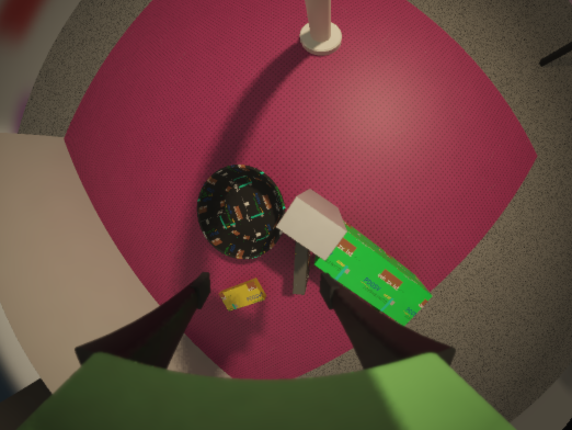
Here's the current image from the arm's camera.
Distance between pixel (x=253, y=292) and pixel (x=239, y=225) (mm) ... 151
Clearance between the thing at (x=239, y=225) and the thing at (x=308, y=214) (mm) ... 13
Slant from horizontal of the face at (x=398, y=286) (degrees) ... 0
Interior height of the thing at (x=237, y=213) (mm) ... 73
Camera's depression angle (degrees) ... 77
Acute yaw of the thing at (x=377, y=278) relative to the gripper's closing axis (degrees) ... 34
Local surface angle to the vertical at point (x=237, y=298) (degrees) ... 90
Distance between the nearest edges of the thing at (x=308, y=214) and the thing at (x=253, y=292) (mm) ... 187
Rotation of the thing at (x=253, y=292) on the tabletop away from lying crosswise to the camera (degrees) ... 28
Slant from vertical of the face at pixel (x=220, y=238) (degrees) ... 16
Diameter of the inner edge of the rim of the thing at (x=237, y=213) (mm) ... 164
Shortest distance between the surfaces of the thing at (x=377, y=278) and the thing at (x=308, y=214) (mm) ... 13
